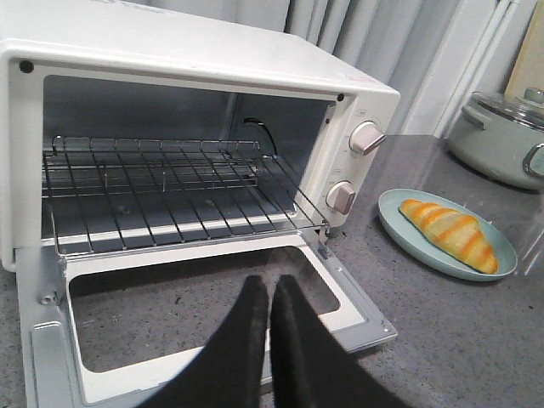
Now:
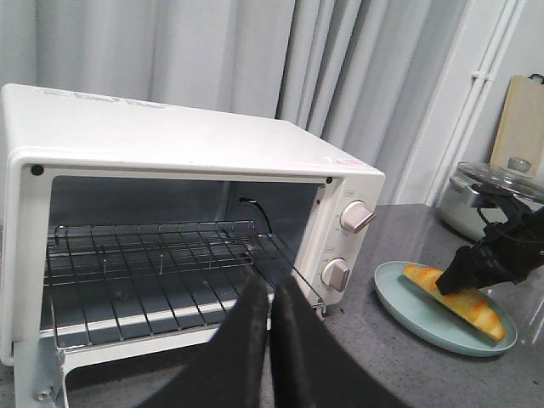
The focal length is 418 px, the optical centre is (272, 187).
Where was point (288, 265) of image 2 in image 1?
[293, 187]
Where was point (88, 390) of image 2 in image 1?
[93, 297]
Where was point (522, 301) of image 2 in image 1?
[524, 231]
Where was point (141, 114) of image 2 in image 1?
[139, 16]
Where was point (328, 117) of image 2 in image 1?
[340, 36]
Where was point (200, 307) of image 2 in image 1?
[204, 223]
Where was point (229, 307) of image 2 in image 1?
[233, 224]
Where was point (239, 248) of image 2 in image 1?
[243, 169]
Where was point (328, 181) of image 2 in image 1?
[339, 99]
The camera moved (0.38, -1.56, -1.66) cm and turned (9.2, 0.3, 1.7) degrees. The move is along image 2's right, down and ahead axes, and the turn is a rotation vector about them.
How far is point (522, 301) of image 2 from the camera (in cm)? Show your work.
Same point in image 1: (524, 231)
Lens distortion: small
With the camera's turn undone = (524, 231) rotated by (-9.2, -0.3, -1.7) degrees = (531, 293)
Disparity in x = 531 − 522 = 9 px, too small to triangulate
Depth ≈ 69.7 cm
